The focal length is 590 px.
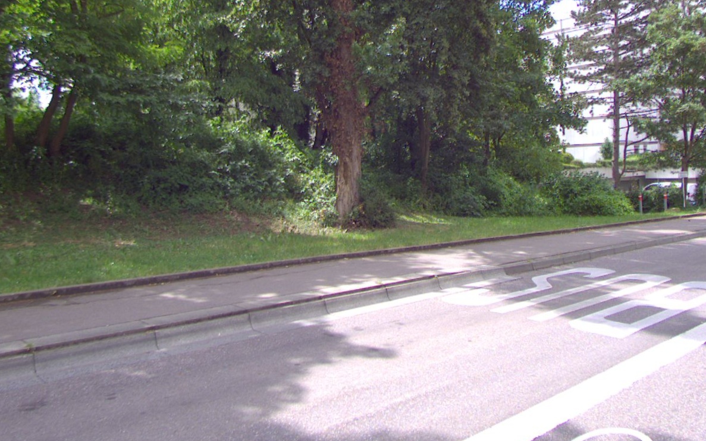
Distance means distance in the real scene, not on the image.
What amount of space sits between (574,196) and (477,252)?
12.7 meters

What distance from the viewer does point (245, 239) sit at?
34.3 feet

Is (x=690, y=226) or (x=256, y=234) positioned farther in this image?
(x=690, y=226)

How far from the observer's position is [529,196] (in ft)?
69.5

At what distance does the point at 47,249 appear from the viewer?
9297mm

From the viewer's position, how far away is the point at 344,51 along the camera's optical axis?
1313cm

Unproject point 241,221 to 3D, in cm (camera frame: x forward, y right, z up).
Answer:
(1288, -247, -2)

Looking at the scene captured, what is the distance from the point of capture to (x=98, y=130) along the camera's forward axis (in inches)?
552

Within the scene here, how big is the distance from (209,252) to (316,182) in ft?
24.3

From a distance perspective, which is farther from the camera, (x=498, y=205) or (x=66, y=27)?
(x=498, y=205)

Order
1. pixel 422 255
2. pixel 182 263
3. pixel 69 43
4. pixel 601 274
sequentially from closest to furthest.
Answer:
pixel 182 263 < pixel 601 274 < pixel 422 255 < pixel 69 43

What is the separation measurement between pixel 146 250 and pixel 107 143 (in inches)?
271

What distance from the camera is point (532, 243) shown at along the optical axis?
11.6m

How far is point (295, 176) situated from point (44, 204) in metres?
6.37

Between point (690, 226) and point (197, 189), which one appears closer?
point (197, 189)

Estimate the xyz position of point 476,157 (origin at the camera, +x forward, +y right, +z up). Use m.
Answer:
(21.23, 4.36, 2.18)

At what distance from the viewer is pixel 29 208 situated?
11.0 metres

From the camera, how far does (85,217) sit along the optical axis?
447 inches

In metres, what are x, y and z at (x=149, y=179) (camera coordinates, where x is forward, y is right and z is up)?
(13.08, -4.61, 0.89)

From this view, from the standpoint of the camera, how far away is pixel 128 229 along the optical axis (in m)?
11.2

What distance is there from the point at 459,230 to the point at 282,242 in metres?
4.07

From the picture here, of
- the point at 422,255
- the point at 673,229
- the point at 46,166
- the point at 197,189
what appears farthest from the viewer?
the point at 673,229

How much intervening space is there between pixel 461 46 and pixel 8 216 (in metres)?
13.0
